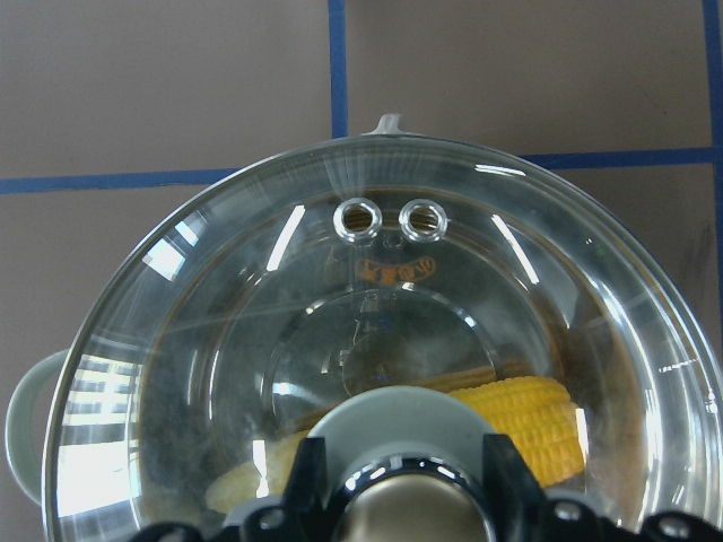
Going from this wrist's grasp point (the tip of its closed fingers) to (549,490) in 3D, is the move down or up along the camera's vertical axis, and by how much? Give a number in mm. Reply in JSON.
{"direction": "down", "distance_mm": 41}

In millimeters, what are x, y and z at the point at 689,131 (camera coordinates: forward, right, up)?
(325, 201, 85)

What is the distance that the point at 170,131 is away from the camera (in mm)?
335

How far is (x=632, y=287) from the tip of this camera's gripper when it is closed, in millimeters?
115

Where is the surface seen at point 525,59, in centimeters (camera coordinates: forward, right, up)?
(32.9, 9.9, 13.2)

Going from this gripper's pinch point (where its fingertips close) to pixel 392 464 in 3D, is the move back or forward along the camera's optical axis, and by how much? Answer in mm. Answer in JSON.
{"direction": "back", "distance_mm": 27}

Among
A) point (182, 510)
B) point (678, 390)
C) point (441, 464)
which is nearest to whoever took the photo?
point (441, 464)

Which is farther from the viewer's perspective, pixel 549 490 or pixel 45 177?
pixel 45 177

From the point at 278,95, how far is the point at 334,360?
0.172 m

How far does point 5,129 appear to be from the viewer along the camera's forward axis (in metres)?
0.338

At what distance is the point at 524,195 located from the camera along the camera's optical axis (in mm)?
212

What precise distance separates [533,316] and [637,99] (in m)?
0.169

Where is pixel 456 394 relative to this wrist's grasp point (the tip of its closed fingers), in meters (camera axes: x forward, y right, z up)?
(0.104, 0.034, -0.004)

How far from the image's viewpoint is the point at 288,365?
0.287 m

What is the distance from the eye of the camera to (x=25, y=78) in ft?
1.111

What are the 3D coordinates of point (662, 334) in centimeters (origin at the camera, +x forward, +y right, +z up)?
(20.1, 11.4, -2.6)

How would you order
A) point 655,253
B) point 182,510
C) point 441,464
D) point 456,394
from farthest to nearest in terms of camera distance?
point 655,253
point 456,394
point 182,510
point 441,464

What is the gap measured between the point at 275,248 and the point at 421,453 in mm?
137

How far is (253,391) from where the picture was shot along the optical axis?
0.910ft

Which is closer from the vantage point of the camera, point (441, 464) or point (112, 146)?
point (441, 464)

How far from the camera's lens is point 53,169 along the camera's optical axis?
33.6cm

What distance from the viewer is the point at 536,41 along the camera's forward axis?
0.330 meters

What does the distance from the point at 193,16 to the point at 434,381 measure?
275 mm

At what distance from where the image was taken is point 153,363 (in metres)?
0.226

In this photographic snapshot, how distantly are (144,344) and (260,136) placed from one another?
16.4cm

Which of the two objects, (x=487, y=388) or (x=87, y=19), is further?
(x=87, y=19)

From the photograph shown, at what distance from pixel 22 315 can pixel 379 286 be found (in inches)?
9.24
